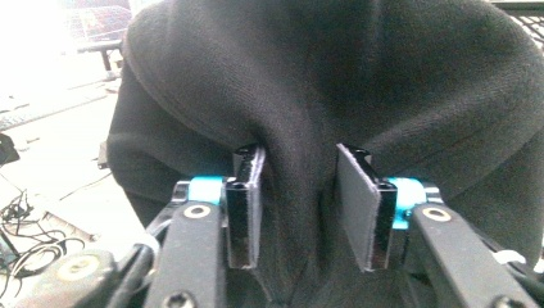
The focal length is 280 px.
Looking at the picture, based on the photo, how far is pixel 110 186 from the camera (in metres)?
1.768

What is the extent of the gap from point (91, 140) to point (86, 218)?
1.448 feet

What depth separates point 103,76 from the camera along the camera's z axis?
1563mm

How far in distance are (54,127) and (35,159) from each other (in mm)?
521

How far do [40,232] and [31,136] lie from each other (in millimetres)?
712

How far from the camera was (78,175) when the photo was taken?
1.893m

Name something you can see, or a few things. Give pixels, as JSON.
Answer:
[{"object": "hat", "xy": [302, 96]}]

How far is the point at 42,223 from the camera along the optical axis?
4.802 feet

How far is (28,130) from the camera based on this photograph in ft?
3.335

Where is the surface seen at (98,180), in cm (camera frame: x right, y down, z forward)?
(-113.8, 17.2, 181.0)

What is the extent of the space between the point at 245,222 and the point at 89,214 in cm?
180.5

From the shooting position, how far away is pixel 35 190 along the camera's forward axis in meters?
1.656

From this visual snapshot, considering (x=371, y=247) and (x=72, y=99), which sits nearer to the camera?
(x=371, y=247)

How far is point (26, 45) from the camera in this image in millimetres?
1194

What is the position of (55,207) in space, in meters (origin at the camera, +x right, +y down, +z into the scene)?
(-1.186, 0.292, 1.513)

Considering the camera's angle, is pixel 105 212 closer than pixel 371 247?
No

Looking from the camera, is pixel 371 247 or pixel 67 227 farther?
pixel 67 227

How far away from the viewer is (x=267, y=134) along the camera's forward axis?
0.105 meters
